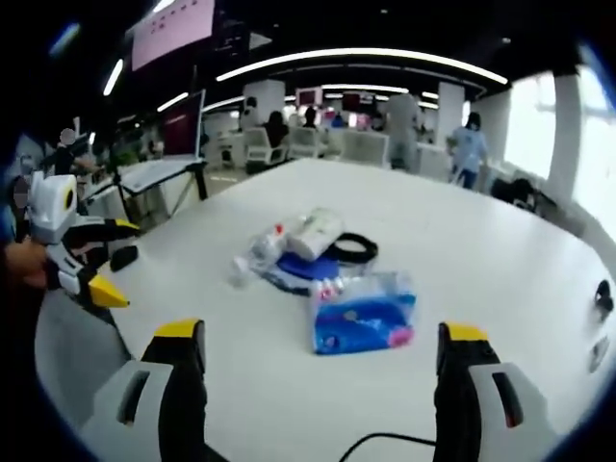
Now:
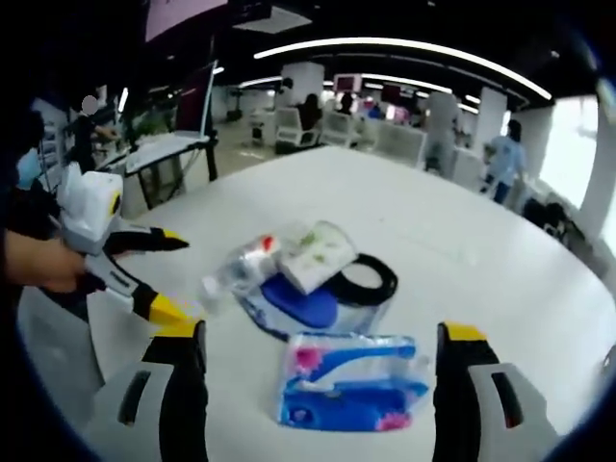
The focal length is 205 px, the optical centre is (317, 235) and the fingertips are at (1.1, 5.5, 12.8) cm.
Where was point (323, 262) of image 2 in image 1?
[323, 233]
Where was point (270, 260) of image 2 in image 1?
[283, 240]
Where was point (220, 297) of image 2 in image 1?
[245, 275]
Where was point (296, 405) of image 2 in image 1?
[326, 334]
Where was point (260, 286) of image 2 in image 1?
[276, 262]
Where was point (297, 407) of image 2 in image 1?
[327, 335]
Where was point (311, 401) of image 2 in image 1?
[336, 330]
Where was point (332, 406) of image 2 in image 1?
[352, 332]
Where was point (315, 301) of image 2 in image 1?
[320, 266]
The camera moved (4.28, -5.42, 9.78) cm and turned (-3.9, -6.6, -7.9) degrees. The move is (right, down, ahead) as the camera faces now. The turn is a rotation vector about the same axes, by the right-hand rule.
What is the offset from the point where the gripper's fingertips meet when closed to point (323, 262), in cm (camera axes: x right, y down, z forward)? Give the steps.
Match in image 1: (323, 233)
Lens distortion: small
With the camera's turn undone = (323, 233) rotated by (3.9, 6.6, 7.9) degrees = (348, 221)
Parallax in y = 221 - 262 = -41 px
Pixels from centre = 221 - 235 = -14 px
Depth = (focal length * move down - pixels from centre * move ahead) / parallax = (205 * (-5.42) - (-14) * 9.78) / (-41) = (-1111.1 - (-136.92)) / (-41) = -974.18 / (-41) = 23.8 cm
Right of the camera = (x - centre x) * depth / focal length = (323 - 317) * 23.8 / 205 = 0.7 cm
Down from the camera = (y - centre y) * depth / focal length = (262 - 235) * 23.8 / 205 = 3.1 cm
Offset = (right, down, depth) - fingertips = (0.7, 3.1, 23.8) - (1.1, 5.5, 12.8) = (-0.4, -2.4, 11.0) cm
If I closed now, would that point be between the fingertips? no
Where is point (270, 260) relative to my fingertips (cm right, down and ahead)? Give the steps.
Match in image 1: (283, 240)
Lens distortion: small
With the camera's turn undone = (283, 240) rotated by (3.9, 6.6, 7.9) degrees = (307, 223)
Parallax in x = 307 - 270 = 37 px
Pixels from centre = 307 - 317 = -10 px
Depth = (focal length * move right - pixels from centre * move ahead) / parallax = (205 * 4.28 - (-10) * 9.78) / 37 = (877.4 - (-97.8)) / 37 = 975.2 / 37 = 26.4 cm
Right of the camera: about -6.2 cm
Down from the camera: about 3.3 cm
Offset = (right, down, depth) - fingertips = (-6.2, 3.3, 26.4) - (1.1, 5.5, 12.8) = (-7.3, -2.2, 13.6) cm
If I closed now, would that point be between the fingertips? no
